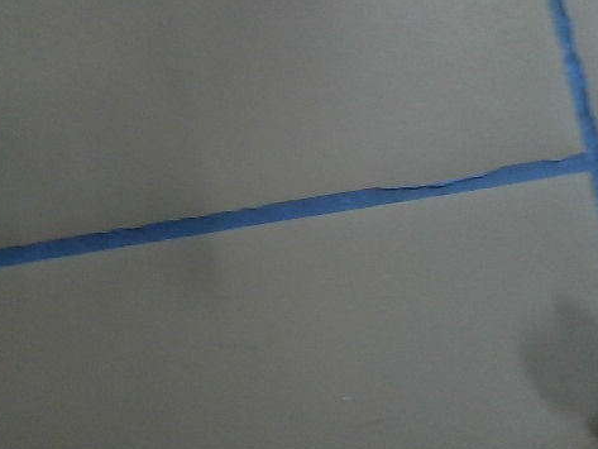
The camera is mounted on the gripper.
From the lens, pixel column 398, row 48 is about 32 cm away.
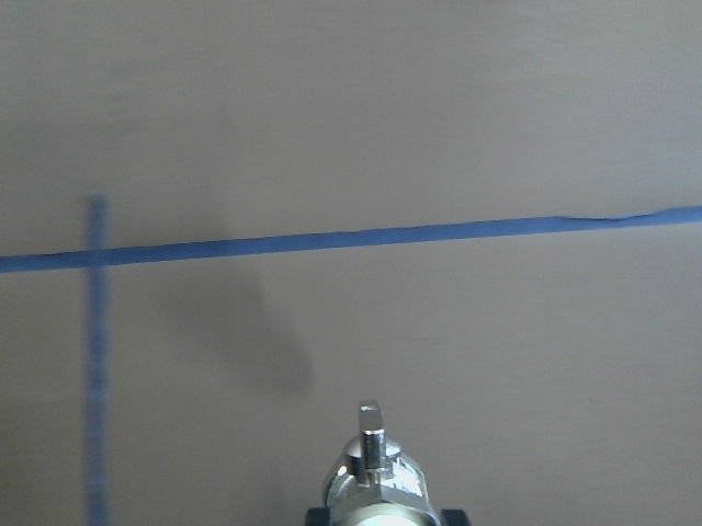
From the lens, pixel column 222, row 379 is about 31 cm away.
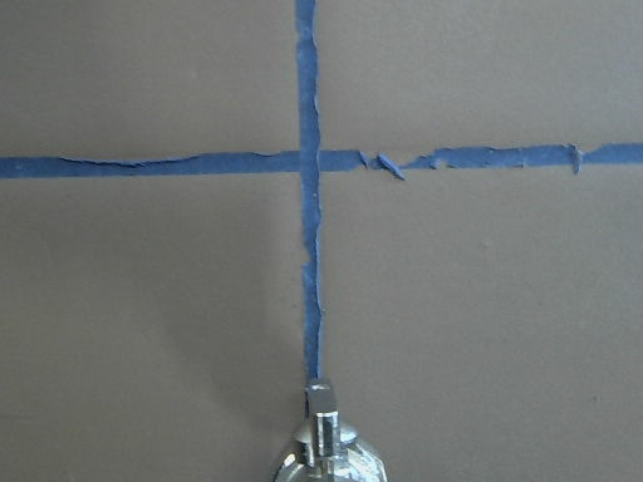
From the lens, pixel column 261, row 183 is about 27 cm away.
